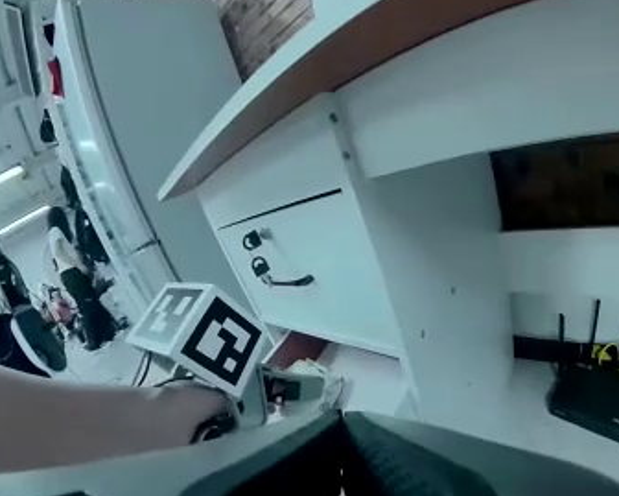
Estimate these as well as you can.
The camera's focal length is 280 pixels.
Operator: Depth comparison between pixel x=363, y=235 and pixel x=560, y=106: which is farther?
Robot: pixel x=363, y=235
Operator: Work out how far pixel x=457, y=393 is from pixel x=188, y=224. A rough figure will do.
Robot: ~83 cm
Operator: If you measured straight from pixel x=218, y=345 to pixel x=363, y=235 with a ruler, what would you get? A rough figure will do.
Robot: ~15 cm
